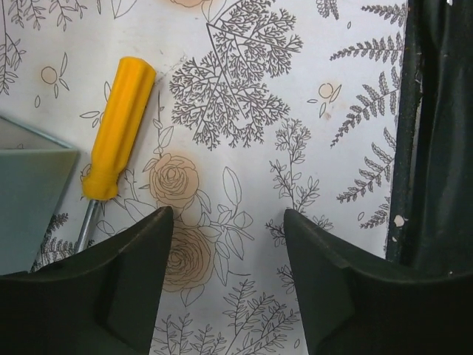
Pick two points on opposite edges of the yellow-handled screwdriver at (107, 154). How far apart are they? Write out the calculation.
Real size ≈ 1.7 cm
Edge pixels: (92, 150), (127, 161)
Apparent size = √((127 - 92)² + (161 - 150)²) = 37 px
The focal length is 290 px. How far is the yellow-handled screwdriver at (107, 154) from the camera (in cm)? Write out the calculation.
Depth = focal length · real size / apparent size = 290 · 1.7 / 37 = 13.3 cm
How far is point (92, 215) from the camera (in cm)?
15.1
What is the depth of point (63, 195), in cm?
15.1
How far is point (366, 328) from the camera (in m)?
0.06
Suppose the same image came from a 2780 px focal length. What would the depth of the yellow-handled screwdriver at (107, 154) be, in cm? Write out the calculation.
Depth = focal length · real size / apparent size = 2780 · 1.7 / 37 = 127.7 cm
